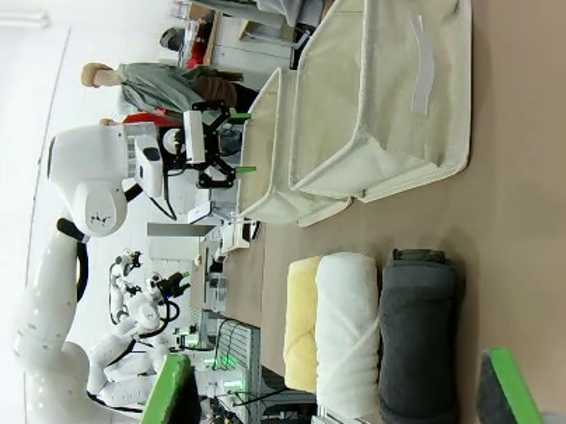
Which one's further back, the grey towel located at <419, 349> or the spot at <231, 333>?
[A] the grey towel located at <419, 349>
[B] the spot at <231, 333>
[B] the spot at <231, 333>
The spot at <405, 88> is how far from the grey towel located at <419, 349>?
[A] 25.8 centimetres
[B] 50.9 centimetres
[A] 25.8 centimetres
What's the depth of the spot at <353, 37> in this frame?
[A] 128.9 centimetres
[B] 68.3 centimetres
[B] 68.3 centimetres
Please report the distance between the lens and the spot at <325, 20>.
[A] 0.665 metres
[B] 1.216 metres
[A] 0.665 metres
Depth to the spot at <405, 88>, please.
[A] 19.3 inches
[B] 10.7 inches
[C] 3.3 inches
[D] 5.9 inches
[A] 19.3 inches
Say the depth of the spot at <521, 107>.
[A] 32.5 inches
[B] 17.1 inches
[B] 17.1 inches
